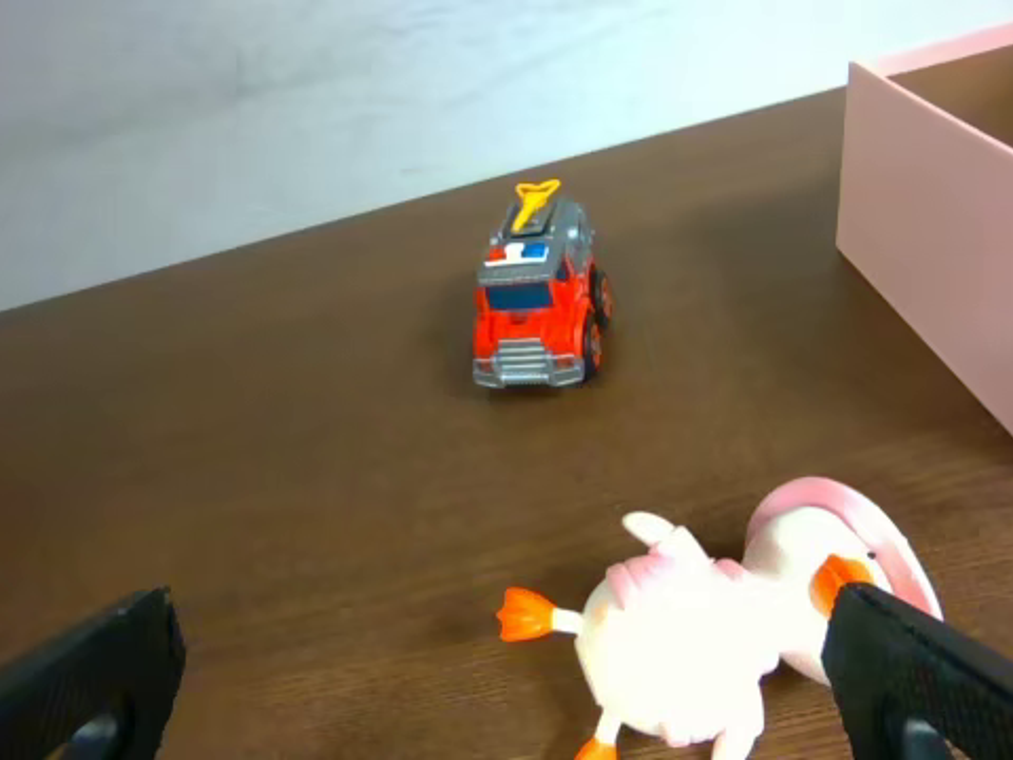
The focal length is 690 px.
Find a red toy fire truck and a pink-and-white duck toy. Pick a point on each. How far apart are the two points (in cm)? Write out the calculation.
Red toy fire truck: pixel (545, 302), depth ~ 32.4 cm
Pink-and-white duck toy: pixel (691, 621), depth ~ 19.2 cm
Difference in the image plane ~ 11.0 cm
Depth difference = 32.4 - 19.2 = 13.2 cm
Straight-line distance = sqrt(difference in the image plane**2 + depth difference**2) = sqrt(11.0**2 + 13.2**2) = 17.2 cm
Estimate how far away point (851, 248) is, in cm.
37.1
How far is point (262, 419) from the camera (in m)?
0.397
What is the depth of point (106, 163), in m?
0.560
